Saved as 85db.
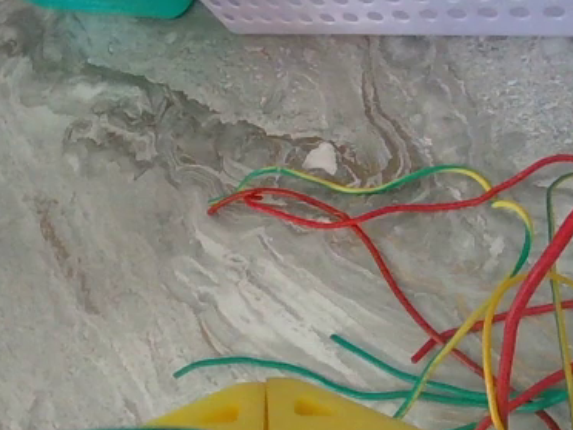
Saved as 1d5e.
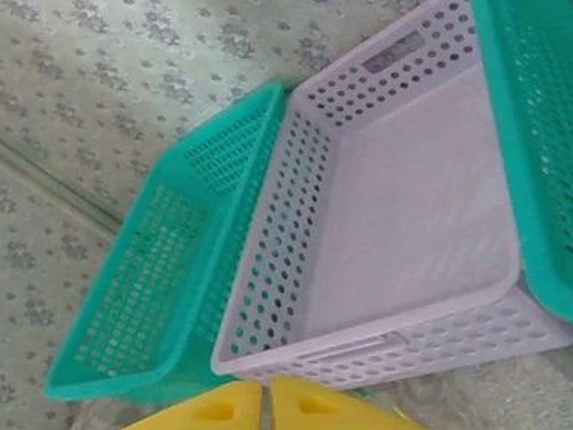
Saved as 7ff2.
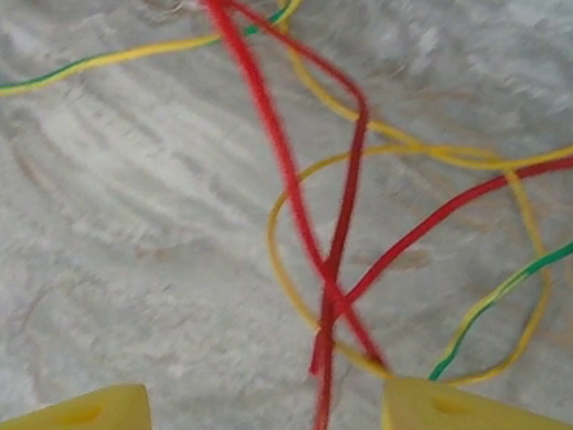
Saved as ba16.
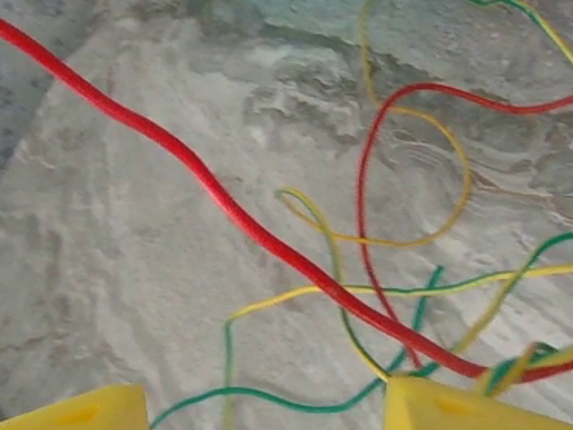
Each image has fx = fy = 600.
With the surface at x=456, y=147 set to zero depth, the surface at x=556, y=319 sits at -5.4 centimetres.
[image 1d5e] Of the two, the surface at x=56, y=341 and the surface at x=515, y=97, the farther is the surface at x=56, y=341.
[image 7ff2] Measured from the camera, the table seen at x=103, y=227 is 21.1 centimetres away.
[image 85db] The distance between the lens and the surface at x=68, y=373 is 35.1 centimetres.
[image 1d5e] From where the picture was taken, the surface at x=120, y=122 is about 79.4 centimetres away.
